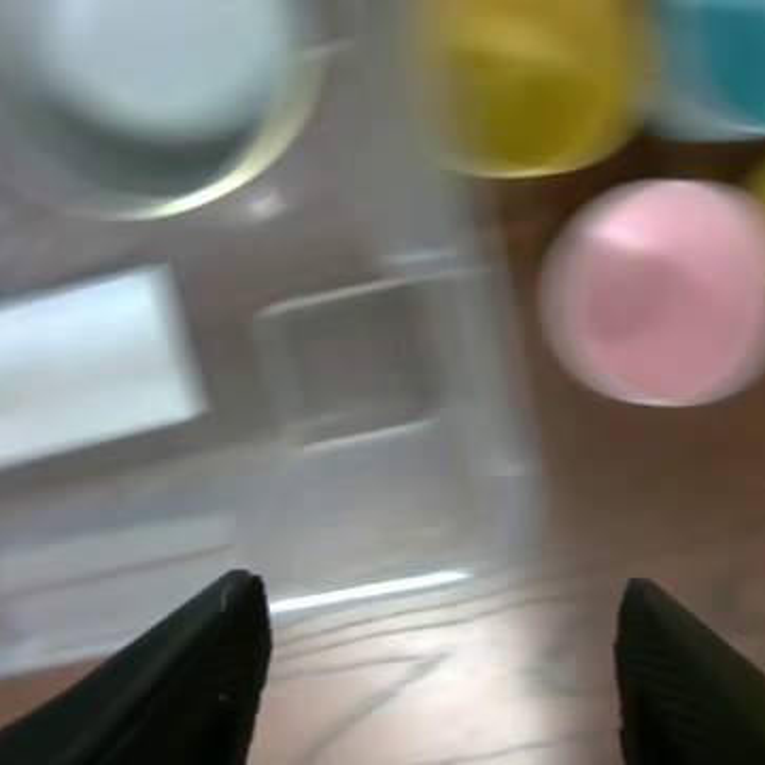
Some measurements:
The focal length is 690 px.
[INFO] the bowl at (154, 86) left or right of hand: Left
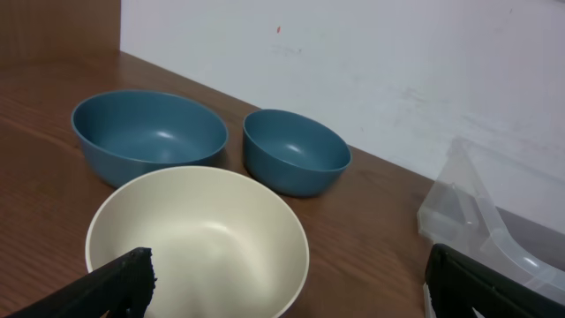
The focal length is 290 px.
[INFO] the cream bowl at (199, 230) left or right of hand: Left
